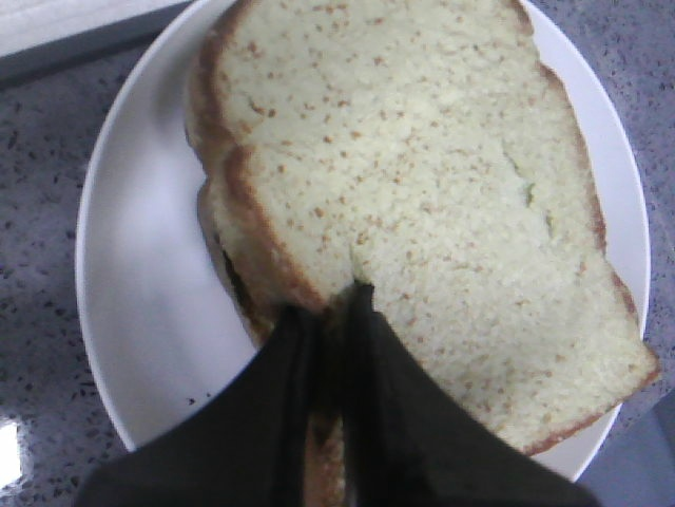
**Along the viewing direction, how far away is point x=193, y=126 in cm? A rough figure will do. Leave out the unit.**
12

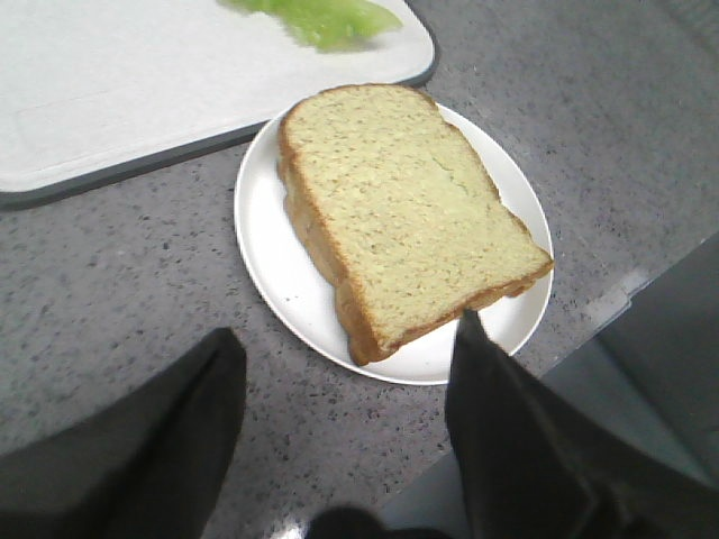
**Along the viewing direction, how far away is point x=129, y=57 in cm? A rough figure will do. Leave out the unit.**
32

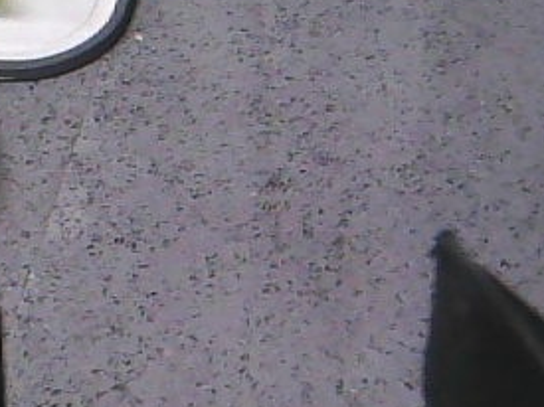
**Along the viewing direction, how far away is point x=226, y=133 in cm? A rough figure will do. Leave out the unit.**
40

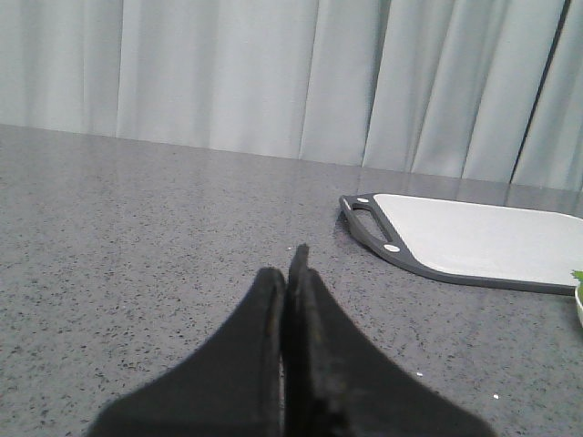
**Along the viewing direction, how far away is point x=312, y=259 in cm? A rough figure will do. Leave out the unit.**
41

